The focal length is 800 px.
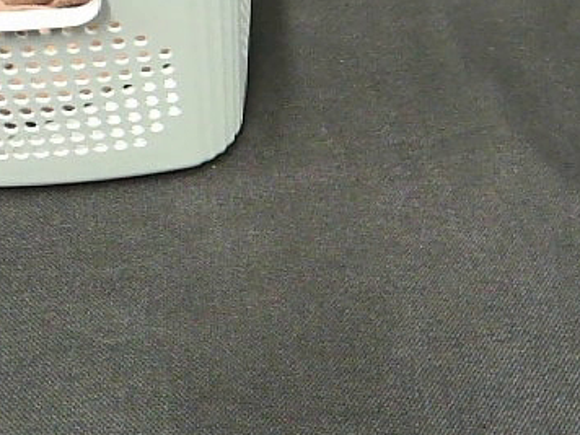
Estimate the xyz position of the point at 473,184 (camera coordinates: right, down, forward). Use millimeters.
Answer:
(104, -19, 455)

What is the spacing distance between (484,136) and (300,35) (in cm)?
14.5

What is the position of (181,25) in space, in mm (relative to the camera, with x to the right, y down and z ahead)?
(-50, -89, 369)

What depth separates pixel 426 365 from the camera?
1.273ft

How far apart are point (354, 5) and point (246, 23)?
0.355 feet

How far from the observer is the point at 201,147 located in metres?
0.447

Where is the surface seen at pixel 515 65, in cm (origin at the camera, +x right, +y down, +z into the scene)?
(14.7, -9.9, 51.7)

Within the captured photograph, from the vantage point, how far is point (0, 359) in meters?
0.390

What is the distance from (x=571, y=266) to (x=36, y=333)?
0.273 metres

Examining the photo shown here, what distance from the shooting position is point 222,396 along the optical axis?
381 millimetres

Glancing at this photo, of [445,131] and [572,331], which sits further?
[445,131]

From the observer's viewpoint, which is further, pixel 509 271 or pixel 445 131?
pixel 445 131

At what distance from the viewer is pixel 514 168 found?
0.463 meters

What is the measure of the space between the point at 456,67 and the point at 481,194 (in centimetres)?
10.7

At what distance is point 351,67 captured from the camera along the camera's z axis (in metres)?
0.516

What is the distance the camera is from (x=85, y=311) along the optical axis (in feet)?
1.343

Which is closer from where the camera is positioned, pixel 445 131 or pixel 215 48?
pixel 215 48

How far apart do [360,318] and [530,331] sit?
83 millimetres

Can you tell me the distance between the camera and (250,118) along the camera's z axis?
0.489 m

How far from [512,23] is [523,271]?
0.204 metres

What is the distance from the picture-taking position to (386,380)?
0.384m
